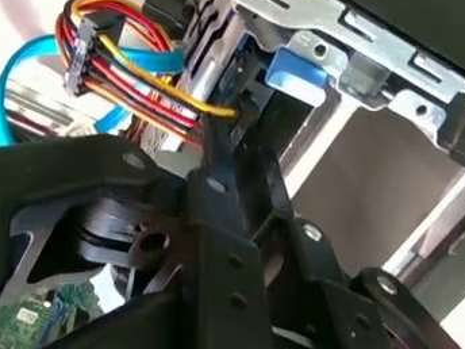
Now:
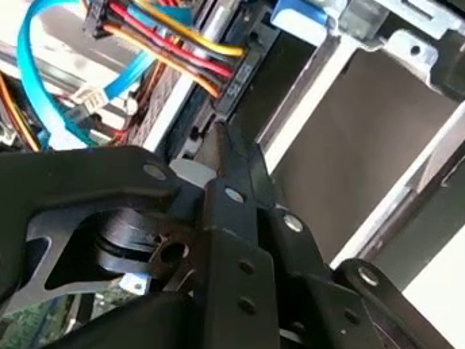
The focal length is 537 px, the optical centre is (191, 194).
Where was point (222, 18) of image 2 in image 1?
[213, 73]
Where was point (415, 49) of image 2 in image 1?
[421, 108]
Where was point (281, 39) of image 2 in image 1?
[277, 99]
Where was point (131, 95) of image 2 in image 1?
[122, 132]
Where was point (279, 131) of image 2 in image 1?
hidden
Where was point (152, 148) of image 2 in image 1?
hidden
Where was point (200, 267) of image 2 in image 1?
on the gripper
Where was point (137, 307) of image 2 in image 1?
on the gripper
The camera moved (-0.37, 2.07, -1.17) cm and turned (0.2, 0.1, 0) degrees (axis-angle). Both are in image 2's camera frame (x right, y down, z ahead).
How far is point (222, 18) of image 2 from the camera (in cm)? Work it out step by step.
Same point in image 1: (213, 73)
Lens distortion: small
Corrected for the turn = (213, 73) rotated by (-0.2, -0.1, 0) degrees = (212, 75)
Shift in y = 75 − 18 = 57 px
Pixels from centre = 75 − 194 = -119 px
Depth = (focal length × move down − pixels from centre × move ahead) ÷ shift = (537 × 2.07 − (-119) × (-1.17)) ÷ 57 = (1111.59 − 139.23) ÷ 57 = 972.36 ÷ 57 = 17.1 cm
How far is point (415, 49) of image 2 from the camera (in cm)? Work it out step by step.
Same point in image 1: (421, 108)
Lens distortion: small
Corrected for the turn = (421, 108) rotated by (-0.2, -0.1, 0) degrees = (420, 110)
Shift in y = 110 − 49 = 61 px
Pixels from centre = 110 − 194 = -84 px
Depth = (focal length × move down − pixels from centre × move ahead) ÷ shift = (537 × 2.07 − (-84) × (-1.17)) ÷ 61 = (1111.59 − 98.28) ÷ 61 = 1013.31 ÷ 61 = 16.6 cm
